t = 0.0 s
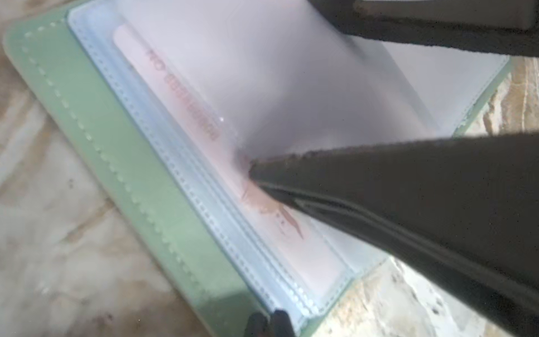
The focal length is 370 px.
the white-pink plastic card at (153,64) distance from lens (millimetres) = 101
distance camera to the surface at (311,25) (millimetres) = 114
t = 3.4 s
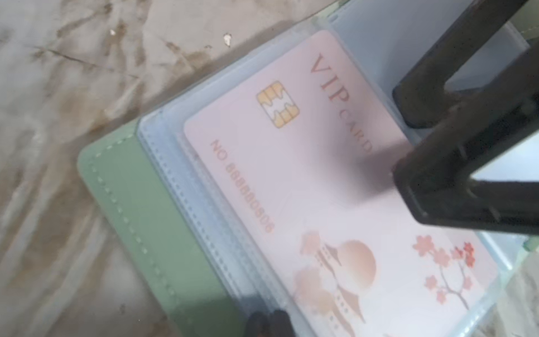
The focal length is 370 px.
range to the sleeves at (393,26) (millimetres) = 132
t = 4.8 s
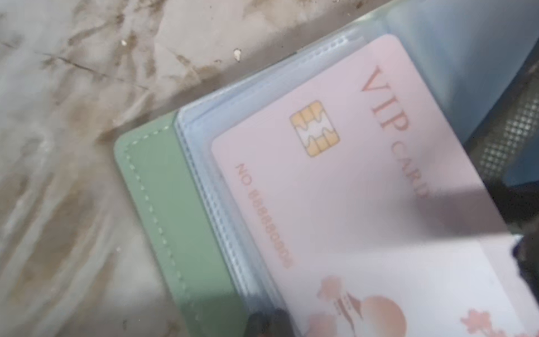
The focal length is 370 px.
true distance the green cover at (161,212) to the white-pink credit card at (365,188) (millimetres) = 53
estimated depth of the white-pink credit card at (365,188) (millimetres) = 94
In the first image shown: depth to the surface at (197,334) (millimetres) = 100
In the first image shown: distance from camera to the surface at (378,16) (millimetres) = 110
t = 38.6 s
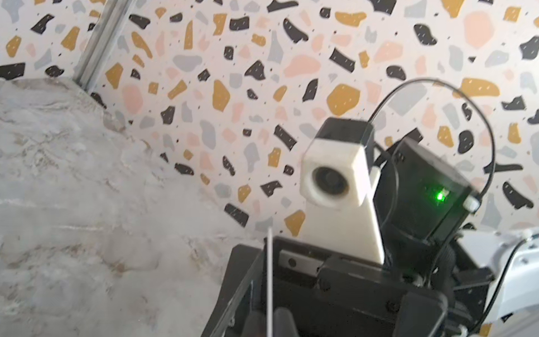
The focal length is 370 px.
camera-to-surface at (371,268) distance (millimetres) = 236
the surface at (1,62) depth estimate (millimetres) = 627
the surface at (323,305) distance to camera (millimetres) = 247
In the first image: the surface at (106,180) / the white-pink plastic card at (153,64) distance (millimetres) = 31
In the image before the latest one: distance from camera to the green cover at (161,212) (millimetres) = 103
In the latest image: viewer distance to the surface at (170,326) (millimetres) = 482
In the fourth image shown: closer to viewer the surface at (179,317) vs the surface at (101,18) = surface at (179,317)
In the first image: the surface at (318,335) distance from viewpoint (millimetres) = 113
